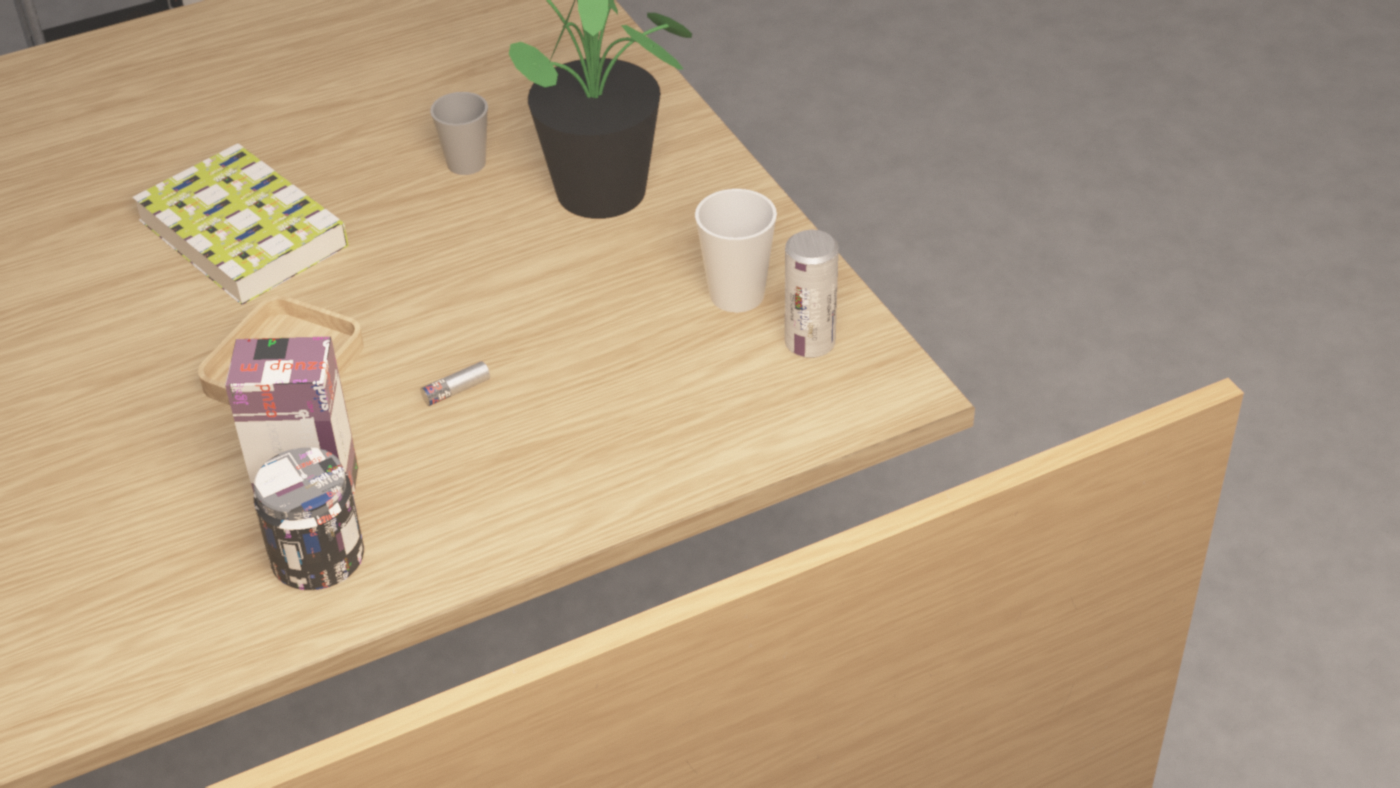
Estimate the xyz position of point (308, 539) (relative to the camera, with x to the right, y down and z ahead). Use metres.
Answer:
(-0.352, 0.131, 1.760)

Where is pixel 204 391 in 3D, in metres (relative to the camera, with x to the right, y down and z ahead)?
(-0.507, -0.003, 2.006)

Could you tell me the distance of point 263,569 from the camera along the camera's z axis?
183.5 centimetres

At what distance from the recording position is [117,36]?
2.49 metres

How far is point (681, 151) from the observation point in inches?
90.10

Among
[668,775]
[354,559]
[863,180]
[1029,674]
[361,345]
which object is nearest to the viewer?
[668,775]

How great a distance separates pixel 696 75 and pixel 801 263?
1736 mm

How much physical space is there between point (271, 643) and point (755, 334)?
602 mm

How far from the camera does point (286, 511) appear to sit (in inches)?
68.47

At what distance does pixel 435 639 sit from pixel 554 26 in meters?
0.84

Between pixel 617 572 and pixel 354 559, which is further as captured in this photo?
pixel 617 572

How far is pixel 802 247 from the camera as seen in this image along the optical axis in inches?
76.63

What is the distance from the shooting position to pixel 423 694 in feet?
8.51

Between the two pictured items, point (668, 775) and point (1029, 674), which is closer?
point (668, 775)

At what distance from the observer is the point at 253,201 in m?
2.19

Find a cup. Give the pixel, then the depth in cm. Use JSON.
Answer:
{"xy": [736, 246], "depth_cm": 200.4}

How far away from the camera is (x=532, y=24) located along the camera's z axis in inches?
98.02

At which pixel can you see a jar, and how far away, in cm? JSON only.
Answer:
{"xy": [308, 518], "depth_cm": 174.7}

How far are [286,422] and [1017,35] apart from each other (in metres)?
2.23
